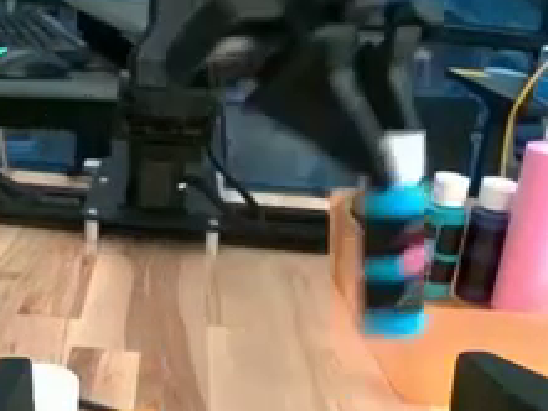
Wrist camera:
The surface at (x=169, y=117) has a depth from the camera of 69.3 cm.
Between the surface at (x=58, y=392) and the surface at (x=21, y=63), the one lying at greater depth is the surface at (x=21, y=63).
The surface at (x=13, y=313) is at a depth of 53.9 cm.
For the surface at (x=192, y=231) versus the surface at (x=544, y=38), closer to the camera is the surface at (x=192, y=231).
